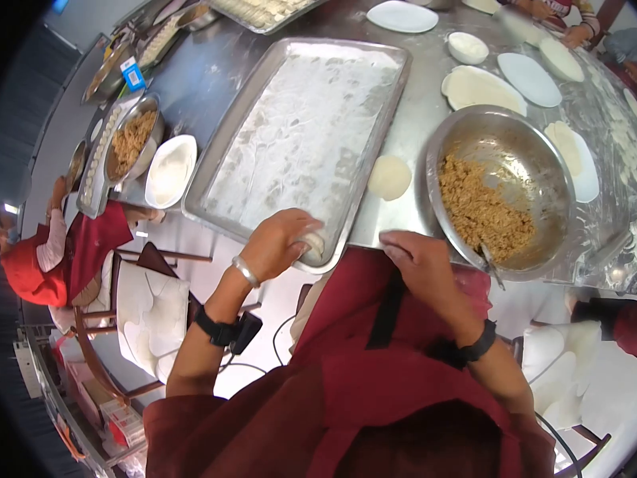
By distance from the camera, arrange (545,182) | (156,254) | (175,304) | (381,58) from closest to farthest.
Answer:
1. (545,182)
2. (381,58)
3. (175,304)
4. (156,254)

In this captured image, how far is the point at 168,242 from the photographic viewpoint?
127.0 centimetres

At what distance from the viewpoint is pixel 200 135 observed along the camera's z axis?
0.521m

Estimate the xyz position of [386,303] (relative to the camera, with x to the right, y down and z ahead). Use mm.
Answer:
(104, 101, 365)

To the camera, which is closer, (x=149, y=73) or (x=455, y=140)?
(x=455, y=140)

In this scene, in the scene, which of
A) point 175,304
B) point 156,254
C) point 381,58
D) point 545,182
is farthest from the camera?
point 156,254

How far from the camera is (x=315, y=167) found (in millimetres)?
431

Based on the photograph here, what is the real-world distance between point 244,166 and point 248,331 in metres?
0.312

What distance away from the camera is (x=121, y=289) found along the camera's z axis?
2.203 feet

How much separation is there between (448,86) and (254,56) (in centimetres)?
50.7

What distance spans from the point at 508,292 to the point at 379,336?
2.764 ft

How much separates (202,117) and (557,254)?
0.798m

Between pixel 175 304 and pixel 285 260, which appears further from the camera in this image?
pixel 175 304

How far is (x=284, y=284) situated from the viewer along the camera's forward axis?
1.076 m

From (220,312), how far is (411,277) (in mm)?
248

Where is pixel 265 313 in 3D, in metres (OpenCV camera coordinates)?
(-0.244, 0.338, 1.069)

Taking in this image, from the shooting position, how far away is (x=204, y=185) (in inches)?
18.21

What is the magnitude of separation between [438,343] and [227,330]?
0.299m

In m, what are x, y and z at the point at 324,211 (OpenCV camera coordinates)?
(0.011, -0.046, 0.416)

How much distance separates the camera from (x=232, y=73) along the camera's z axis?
52.9 centimetres

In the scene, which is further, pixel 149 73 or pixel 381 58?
pixel 149 73

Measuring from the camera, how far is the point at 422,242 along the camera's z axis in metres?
0.281

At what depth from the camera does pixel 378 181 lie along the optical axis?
0.400 metres
